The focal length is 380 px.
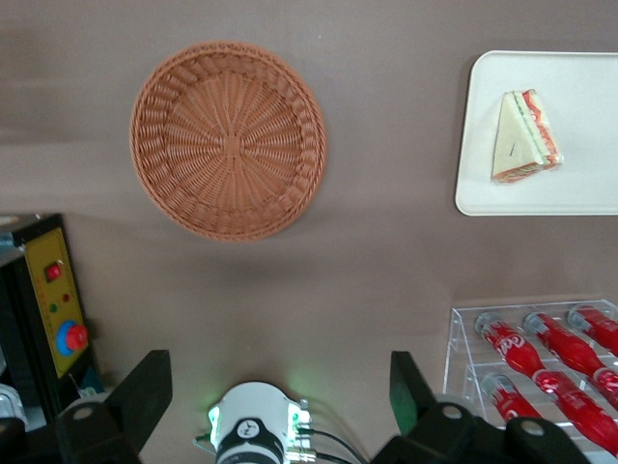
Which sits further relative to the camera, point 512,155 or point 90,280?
point 90,280

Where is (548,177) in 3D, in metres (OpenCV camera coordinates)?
(0.419, -0.105, 0.657)

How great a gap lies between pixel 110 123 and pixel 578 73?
29.93 inches

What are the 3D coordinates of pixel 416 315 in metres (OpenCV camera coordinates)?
(0.204, 0.153, 0.728)

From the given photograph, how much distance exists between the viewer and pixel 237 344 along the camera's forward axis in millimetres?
728

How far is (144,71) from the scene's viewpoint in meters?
0.572

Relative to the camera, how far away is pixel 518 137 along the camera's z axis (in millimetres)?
578

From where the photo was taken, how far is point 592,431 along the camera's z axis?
509 mm

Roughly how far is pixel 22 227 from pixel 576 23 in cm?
89.6

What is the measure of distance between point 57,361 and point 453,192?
2.369ft

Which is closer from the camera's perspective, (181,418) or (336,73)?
(336,73)

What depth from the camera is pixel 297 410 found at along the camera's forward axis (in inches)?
30.18

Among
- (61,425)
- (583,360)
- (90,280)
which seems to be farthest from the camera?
(90,280)

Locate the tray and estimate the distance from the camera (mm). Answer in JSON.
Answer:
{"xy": [579, 188], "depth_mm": 665}

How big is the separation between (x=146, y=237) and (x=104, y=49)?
29.8cm

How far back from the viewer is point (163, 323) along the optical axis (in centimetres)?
70.6

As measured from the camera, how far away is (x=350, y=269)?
0.691m

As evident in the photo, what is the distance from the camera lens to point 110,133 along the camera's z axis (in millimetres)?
598
